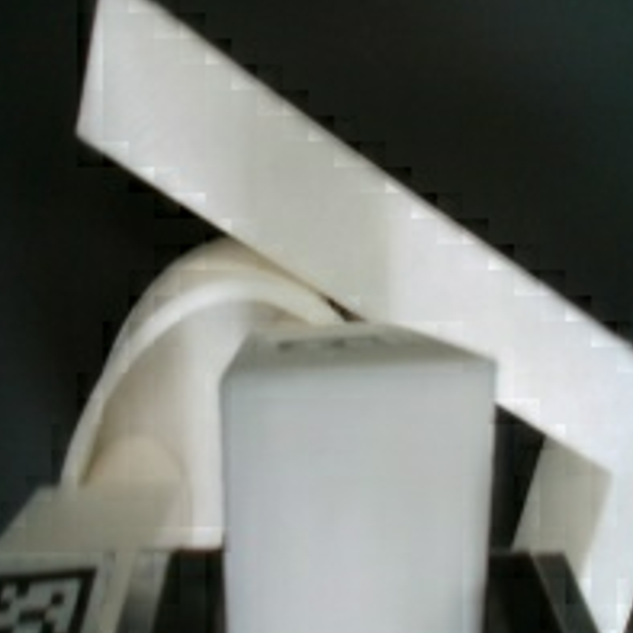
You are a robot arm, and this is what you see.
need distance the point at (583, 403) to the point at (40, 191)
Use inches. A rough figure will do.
~6 in
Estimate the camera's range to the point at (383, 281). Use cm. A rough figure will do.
~13 cm
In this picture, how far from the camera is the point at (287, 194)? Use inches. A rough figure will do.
~5 in
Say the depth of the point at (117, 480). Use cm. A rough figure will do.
~13 cm
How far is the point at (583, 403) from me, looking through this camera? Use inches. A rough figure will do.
~6 in
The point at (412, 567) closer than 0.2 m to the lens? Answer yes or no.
yes
